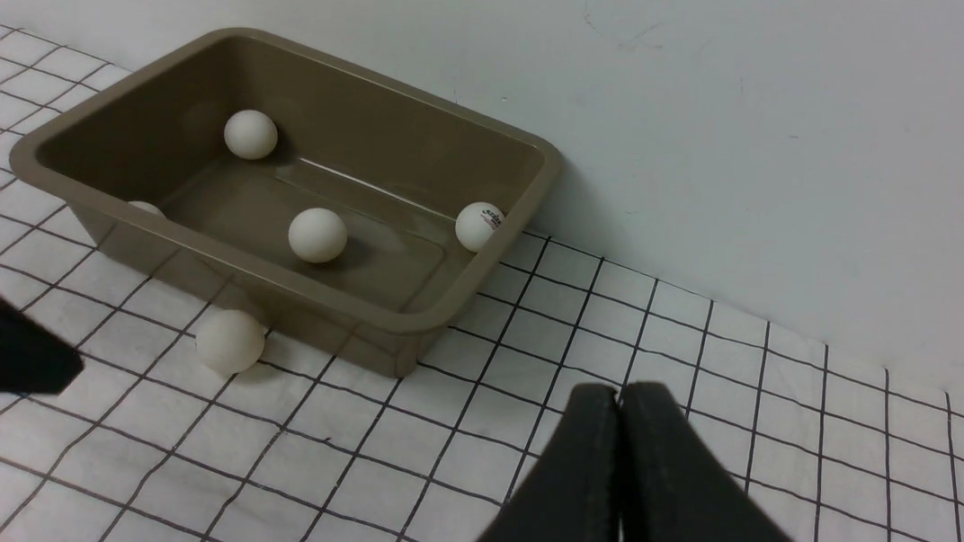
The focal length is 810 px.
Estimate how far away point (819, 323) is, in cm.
64.7
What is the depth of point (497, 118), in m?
0.633
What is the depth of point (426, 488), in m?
0.495
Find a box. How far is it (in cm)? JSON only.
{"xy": [298, 277], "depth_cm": 48.1}
